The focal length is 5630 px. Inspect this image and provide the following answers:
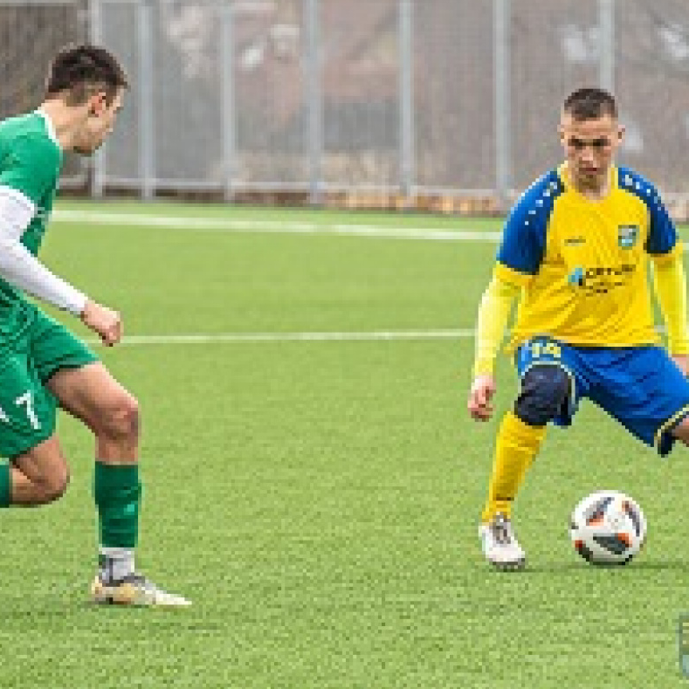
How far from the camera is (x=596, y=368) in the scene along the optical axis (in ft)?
63.2

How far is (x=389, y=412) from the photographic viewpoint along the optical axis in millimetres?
28374

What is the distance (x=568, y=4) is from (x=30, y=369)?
42502mm

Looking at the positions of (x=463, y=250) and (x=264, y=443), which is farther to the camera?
(x=463, y=250)

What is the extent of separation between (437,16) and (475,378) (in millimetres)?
44886

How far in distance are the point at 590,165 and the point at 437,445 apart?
275 inches

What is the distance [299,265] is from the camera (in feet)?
159

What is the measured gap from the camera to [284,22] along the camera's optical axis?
68.6 metres

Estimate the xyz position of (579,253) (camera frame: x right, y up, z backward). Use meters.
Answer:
(0.80, 0.31, -19.28)

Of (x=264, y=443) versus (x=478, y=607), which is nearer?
(x=478, y=607)

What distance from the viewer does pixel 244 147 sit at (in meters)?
69.4

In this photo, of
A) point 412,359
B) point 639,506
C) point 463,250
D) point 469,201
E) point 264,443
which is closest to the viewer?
point 639,506

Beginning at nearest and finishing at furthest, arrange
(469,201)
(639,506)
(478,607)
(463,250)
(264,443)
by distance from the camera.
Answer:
(478,607), (639,506), (264,443), (463,250), (469,201)

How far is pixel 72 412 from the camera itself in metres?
17.7

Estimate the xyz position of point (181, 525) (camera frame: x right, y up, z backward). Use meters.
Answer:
(-0.62, -0.68, -21.29)

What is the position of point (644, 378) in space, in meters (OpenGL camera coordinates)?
(1.03, -0.12, -19.25)

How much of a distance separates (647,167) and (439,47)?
6.38m

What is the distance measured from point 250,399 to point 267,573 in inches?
422

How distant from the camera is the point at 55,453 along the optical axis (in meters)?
17.7

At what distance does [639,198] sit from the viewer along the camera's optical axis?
63.8 feet

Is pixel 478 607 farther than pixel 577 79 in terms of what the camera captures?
No

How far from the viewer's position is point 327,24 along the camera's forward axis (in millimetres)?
68074

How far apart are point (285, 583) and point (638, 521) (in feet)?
4.60
